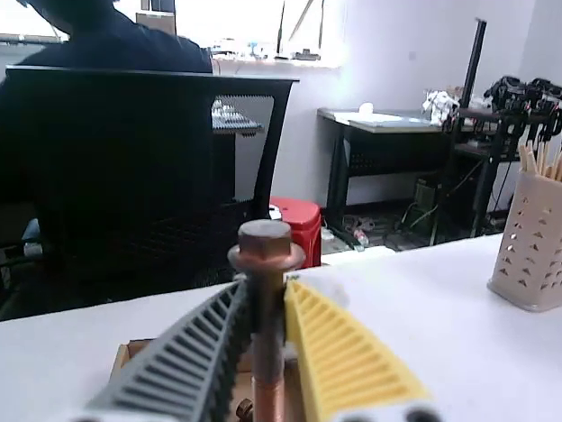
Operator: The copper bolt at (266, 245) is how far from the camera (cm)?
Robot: About 11.5 centimeters.
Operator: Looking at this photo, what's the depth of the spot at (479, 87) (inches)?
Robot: About 105.8 inches.
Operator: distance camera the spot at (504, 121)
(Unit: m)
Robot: About 1.586 meters.
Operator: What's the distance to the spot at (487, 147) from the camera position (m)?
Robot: About 1.844 meters.
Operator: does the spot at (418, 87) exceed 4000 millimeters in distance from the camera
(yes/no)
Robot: No.
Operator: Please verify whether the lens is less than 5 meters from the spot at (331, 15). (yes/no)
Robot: Yes.
